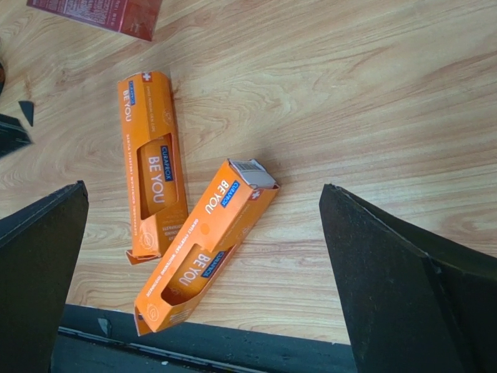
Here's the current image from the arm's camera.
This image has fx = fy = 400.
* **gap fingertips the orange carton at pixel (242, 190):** 132 mm
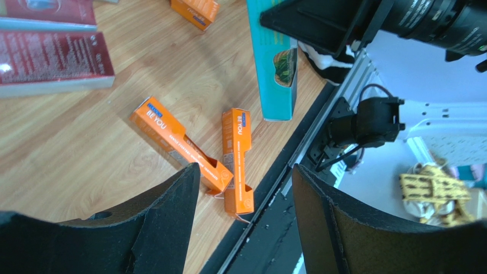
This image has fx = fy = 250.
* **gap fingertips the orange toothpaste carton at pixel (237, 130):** 233 mm
